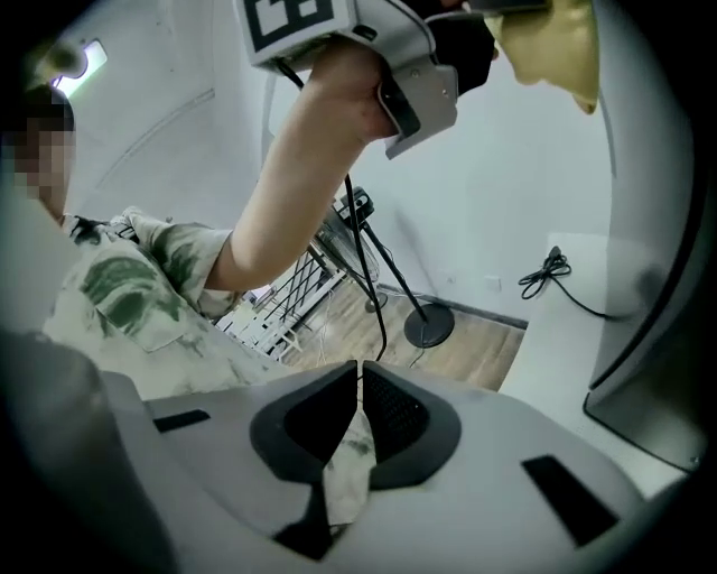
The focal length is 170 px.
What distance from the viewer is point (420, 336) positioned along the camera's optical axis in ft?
4.169

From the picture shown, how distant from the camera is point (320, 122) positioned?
96mm

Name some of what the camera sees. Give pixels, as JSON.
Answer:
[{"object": "black cable", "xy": [549, 272]}]

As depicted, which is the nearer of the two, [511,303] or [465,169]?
[465,169]

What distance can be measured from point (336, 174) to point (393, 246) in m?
1.222

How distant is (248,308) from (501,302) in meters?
2.624

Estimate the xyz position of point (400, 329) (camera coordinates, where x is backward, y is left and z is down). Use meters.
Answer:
(-1.506, -0.365, 0.459)

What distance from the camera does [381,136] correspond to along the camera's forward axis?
10.4 cm

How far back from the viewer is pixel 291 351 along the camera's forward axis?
2.244 m

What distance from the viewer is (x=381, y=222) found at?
1203 millimetres

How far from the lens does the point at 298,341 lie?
7.645ft

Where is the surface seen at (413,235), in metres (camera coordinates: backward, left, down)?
(-1.064, -0.347, -0.282)

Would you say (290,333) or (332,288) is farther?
(332,288)

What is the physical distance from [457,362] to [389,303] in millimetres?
966

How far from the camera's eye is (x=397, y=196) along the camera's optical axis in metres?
0.927

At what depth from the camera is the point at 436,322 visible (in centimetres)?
126.5

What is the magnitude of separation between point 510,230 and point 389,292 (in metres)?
1.482

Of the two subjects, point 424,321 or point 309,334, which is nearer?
point 424,321
